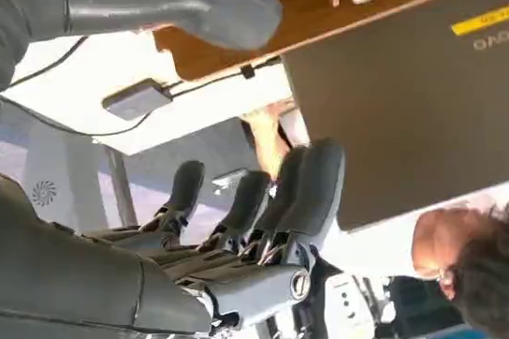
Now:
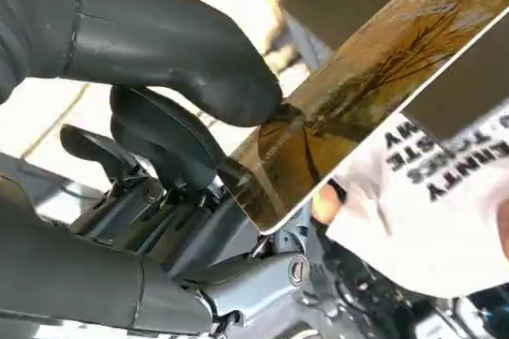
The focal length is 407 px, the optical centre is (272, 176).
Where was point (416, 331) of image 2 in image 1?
[327, 282]
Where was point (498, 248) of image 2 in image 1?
[408, 247]
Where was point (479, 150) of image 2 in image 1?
hidden
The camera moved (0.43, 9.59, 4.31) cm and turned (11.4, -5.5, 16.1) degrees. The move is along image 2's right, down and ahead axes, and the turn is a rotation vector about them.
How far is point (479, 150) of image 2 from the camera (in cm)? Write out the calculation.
In image 1: hidden, so can't triangulate
Estimated depth ≈ 88.4 cm
